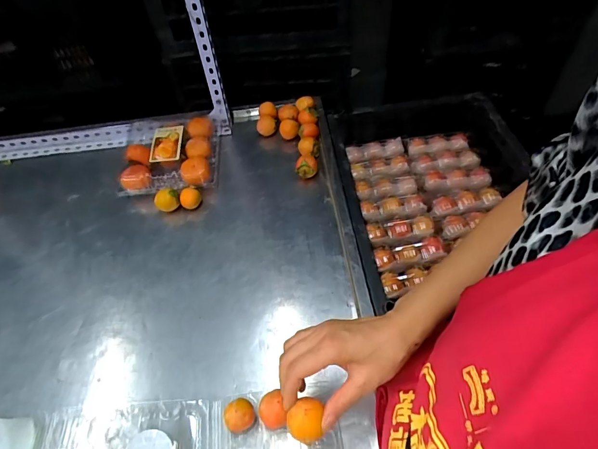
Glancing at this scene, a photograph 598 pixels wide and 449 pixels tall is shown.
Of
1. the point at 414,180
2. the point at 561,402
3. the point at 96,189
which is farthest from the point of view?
the point at 96,189

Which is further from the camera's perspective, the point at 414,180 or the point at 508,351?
the point at 414,180

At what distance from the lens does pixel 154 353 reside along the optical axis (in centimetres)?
58.4

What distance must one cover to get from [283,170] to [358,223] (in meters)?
0.253

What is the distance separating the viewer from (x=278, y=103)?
35.12 inches

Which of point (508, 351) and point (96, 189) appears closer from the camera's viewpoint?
point (508, 351)

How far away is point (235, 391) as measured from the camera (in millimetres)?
546

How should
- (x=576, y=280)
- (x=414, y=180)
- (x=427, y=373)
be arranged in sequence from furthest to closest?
1. (x=414, y=180)
2. (x=427, y=373)
3. (x=576, y=280)

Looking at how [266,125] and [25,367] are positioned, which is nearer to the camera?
[25,367]

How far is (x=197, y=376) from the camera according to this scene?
1.861 feet

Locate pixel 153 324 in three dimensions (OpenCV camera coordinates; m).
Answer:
(-0.236, 0.163, 0.613)

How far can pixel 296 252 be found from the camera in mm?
670

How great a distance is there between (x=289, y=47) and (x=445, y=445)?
884 millimetres

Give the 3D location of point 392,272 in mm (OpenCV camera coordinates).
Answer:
(156, 81, 634)

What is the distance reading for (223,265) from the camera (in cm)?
66.1

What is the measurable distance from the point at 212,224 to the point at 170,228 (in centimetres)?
8.6

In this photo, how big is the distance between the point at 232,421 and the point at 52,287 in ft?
1.380

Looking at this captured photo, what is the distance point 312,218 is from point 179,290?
0.872ft

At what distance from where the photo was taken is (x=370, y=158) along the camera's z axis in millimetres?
797

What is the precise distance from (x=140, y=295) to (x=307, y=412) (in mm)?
392

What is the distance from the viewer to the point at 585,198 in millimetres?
211

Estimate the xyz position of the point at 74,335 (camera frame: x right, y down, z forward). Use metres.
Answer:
(-0.364, 0.180, 0.612)

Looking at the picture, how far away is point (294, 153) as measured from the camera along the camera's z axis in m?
0.837
